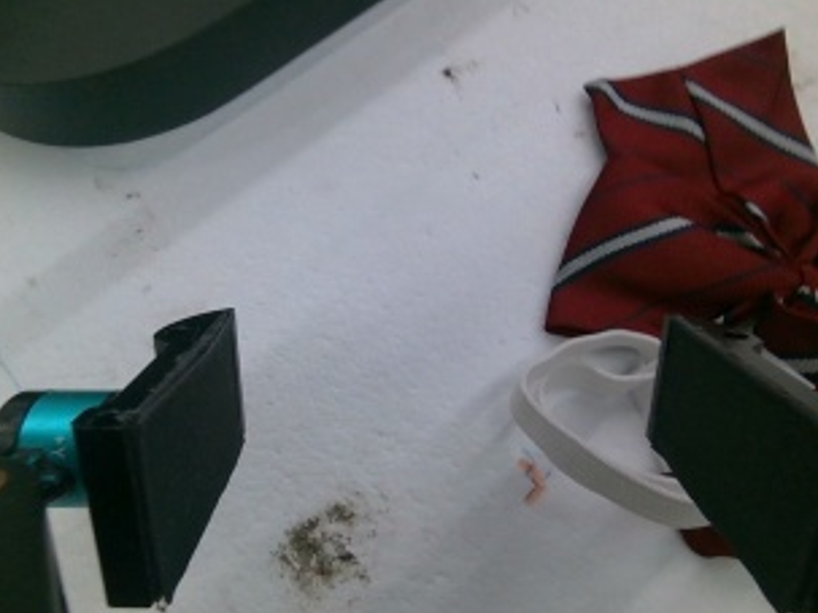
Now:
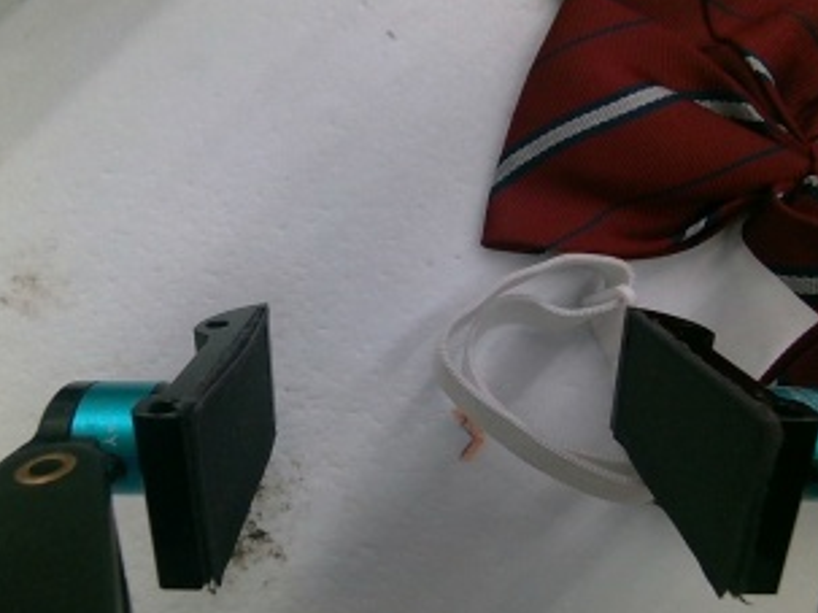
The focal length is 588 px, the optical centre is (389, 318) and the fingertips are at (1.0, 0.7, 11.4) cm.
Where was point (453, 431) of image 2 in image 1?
[519, 478]
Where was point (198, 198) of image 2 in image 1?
[320, 281]
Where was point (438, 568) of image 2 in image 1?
[504, 599]
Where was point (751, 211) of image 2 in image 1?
[759, 316]
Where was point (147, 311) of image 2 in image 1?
[270, 364]
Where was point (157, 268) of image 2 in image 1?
[282, 331]
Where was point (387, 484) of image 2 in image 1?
[461, 520]
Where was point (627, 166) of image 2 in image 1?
[660, 273]
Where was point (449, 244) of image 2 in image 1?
[518, 328]
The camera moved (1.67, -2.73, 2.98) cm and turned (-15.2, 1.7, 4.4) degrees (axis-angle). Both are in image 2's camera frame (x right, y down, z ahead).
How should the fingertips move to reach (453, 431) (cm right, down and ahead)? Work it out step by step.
In image 1: (519, 478)
Lens distortion: small
With the camera's turn undone = (519, 478) rotated by (15.2, -1.7, -4.4) degrees = (502, 309)
Disparity in y = 309 - 431 = -122 px
Pixels from centre = 309 - 318 = -9 px
Depth = (focal length × move down - pixels from centre × move ahead) / disparity = (588 × (-2.73) - (-9) × 2.98) / (-122) = (-1605.24 - (-26.82)) / (-122) = -1578.42 / (-122) = 12.9 cm
Right of the camera = (x - centre x) × depth / focal length = (453 - 389) × 12.9 / 588 = 1.4 cm
Down from the camera = (y - centre y) × depth / focal length = (431 - 318) × 12.9 / 588 = 2.5 cm
Offset = (right, down, depth) - fingertips = (1.4, 2.5, 12.9) - (1.0, 0.7, 11.4) = (0.4, 1.8, 1.5) cm
Would closing now pinch that exact spot? no
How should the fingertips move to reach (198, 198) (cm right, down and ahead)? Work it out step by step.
In image 1: (320, 281)
Lens distortion: small
With the camera's turn undone = (320, 281) rotated by (15.2, -1.7, -4.4) degrees = (289, 124)
Disparity in x = 289 - 198 = 91 px
Pixels from centre = 289 - 389 = -100 px
Depth = (focal length × move right - pixels from centre × move ahead) / disparity = (588 × 1.67 - (-100) × 2.98) / 91 = (981.96 - (-298)) / 91 = 1279.96 / 91 = 14.1 cm
Right of the camera = (x - centre x) × depth / focal length = (198 - 389) × 14.1 / 588 = -4.6 cm
Down from the camera = (y - centre y) × depth / focal length = (198 - 318) × 14.1 / 588 = -2.9 cm
Offset = (right, down, depth) - fingertips = (-4.6, -2.9, 14.1) - (1.0, 0.7, 11.4) = (-5.6, -3.6, 2.7) cm
Would closing now pinch that exact spot? no
